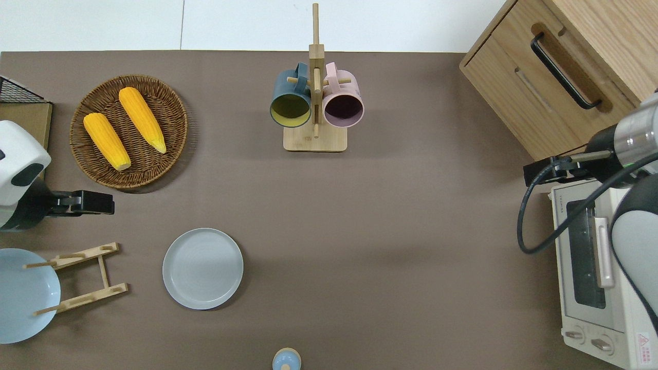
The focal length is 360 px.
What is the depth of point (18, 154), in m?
0.376
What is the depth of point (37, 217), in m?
0.435
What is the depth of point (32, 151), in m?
0.381
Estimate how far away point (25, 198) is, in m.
0.412
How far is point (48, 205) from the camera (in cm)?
44.6
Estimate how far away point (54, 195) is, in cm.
45.6
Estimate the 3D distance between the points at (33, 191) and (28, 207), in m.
0.020
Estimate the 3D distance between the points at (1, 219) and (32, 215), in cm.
4.4
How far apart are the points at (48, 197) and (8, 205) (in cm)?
6.3
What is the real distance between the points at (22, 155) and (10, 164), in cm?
1.4
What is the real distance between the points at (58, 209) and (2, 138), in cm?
11.9
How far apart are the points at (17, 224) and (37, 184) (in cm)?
5.1
